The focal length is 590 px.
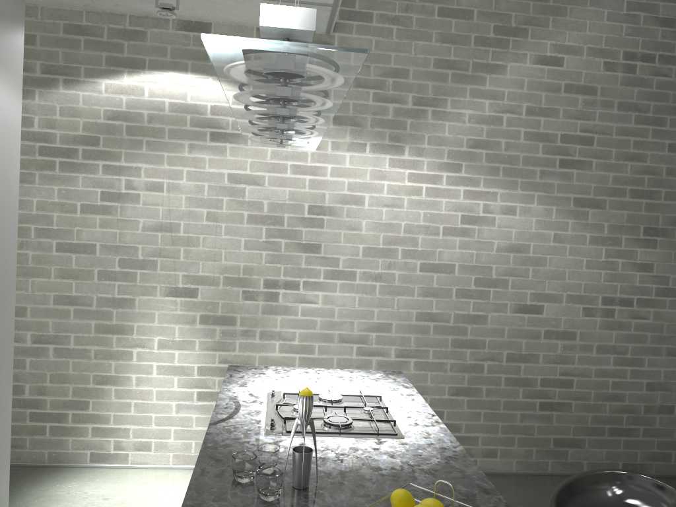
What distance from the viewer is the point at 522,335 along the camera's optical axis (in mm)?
4192

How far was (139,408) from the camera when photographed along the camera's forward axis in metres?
3.94

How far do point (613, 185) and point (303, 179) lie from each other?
7.28 feet

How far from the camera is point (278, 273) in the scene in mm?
3985

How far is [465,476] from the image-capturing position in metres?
1.82

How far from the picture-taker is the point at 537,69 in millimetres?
4086

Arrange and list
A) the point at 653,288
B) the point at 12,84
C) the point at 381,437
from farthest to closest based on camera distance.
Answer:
the point at 653,288 > the point at 12,84 > the point at 381,437

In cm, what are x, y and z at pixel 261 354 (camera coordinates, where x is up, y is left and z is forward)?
(-69, 53, 400)

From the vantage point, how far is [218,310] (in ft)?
13.0

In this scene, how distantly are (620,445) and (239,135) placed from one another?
11.6 ft

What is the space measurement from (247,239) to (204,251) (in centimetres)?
29

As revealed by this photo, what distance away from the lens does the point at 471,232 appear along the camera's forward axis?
13.5ft

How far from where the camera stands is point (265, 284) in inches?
157

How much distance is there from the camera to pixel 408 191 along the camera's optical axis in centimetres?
404

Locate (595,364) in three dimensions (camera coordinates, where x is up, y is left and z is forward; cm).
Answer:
(-81, -188, 426)

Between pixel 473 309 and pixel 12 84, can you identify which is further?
pixel 473 309

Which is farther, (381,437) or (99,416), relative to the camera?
(99,416)

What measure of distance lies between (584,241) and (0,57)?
3706 millimetres

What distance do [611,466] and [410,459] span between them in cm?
312

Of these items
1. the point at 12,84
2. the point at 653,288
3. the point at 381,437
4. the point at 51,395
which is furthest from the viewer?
the point at 653,288

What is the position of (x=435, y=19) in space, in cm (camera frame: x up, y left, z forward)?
(160, -66, 399)

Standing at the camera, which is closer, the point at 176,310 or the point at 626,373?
the point at 176,310

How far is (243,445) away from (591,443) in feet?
10.8
